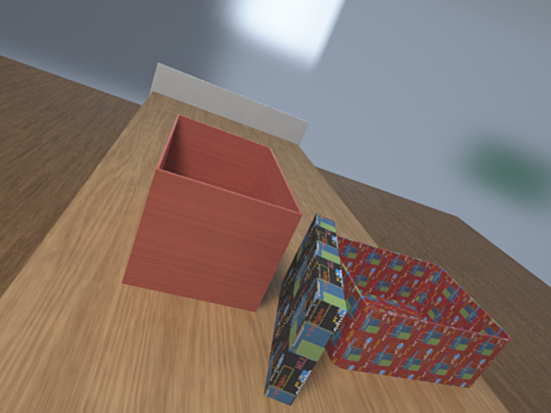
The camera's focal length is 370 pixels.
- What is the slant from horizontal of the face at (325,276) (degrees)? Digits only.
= 0
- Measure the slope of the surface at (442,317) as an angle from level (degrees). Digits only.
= 90
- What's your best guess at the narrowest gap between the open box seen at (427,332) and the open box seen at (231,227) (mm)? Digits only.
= 105
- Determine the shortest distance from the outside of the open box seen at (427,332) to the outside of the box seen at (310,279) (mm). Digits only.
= 11
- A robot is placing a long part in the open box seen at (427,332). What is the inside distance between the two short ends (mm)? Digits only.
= 277
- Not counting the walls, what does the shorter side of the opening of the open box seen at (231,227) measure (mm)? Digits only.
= 197
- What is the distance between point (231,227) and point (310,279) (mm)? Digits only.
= 130
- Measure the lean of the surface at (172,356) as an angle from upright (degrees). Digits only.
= 90
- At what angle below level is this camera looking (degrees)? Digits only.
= 21
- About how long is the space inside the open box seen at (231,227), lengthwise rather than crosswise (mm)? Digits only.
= 317
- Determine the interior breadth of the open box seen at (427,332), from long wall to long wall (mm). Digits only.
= 204
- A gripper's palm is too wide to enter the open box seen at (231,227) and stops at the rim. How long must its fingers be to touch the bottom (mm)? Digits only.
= 178
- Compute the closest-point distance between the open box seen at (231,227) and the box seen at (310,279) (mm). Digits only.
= 33
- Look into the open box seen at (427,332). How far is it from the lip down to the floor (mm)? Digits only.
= 107
